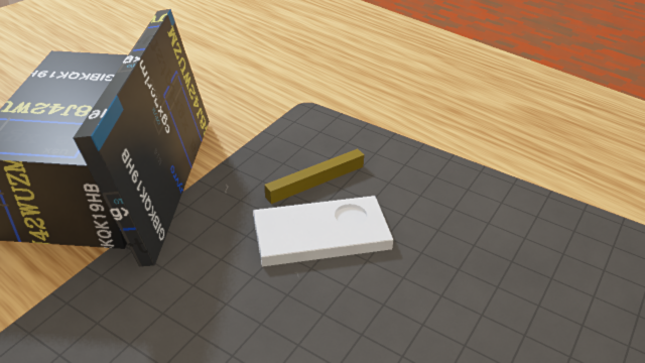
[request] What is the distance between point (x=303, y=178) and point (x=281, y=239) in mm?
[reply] 60
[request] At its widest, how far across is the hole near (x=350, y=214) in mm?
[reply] 22
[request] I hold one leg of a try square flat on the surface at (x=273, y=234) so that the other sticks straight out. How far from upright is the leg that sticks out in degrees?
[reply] 0
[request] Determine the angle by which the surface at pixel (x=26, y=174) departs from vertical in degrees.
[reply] 0
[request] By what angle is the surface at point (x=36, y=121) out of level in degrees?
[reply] 0
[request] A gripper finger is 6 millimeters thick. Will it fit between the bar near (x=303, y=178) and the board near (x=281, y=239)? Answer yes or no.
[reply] Yes.
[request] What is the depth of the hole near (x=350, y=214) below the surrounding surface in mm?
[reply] 3
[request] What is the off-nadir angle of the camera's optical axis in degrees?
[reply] 51
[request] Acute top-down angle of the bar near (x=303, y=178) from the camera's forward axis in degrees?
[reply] 55
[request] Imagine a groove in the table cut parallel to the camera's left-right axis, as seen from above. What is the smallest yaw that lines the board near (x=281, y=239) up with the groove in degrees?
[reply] 12
